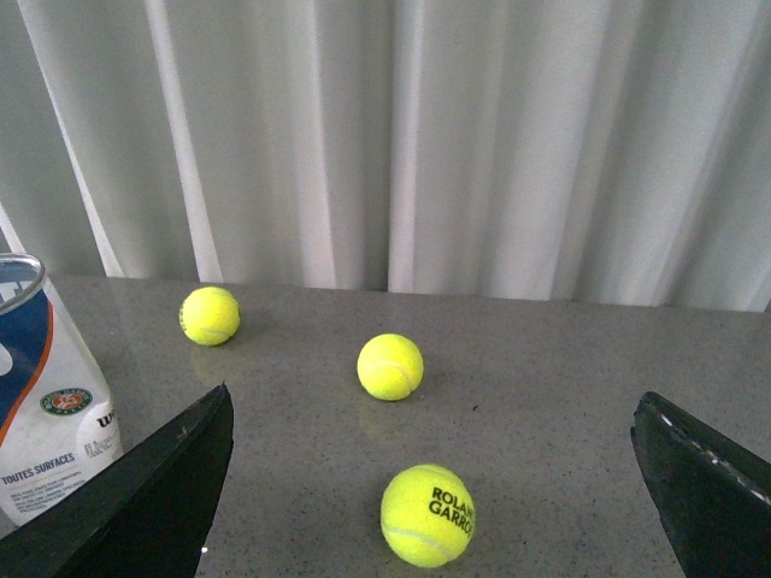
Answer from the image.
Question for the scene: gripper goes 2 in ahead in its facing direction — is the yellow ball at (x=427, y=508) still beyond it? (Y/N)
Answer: Y.
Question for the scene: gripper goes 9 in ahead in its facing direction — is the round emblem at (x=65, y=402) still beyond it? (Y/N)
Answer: N.
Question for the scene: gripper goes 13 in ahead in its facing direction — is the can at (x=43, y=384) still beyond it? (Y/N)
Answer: N.
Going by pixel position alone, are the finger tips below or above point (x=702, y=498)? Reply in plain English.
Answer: In the picture, the finger tips are above point (x=702, y=498).
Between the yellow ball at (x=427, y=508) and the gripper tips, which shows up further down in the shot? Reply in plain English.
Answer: In the shot, the yellow ball at (x=427, y=508) appears further down.
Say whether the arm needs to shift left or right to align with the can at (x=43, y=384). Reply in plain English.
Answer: To reach the can at (x=43, y=384), the hand has to go left.
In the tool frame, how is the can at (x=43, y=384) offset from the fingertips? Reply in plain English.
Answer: The fingertips will meet the can at (x=43, y=384) after a gripper-frame move of 8.1 in to the left, 4.4 in down and 5.3 in forward.
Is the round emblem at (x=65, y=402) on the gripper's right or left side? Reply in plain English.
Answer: For alignment with the round emblem at (x=65, y=402), the direction of travel is left.
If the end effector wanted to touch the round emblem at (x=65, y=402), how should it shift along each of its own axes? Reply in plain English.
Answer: In the end effector's own frame, reaching the round emblem at (x=65, y=402) takes a move of 8.0 in to the left, 5.2 in down and 5.5 in forward.
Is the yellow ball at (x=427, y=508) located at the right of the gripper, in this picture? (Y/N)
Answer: Y.
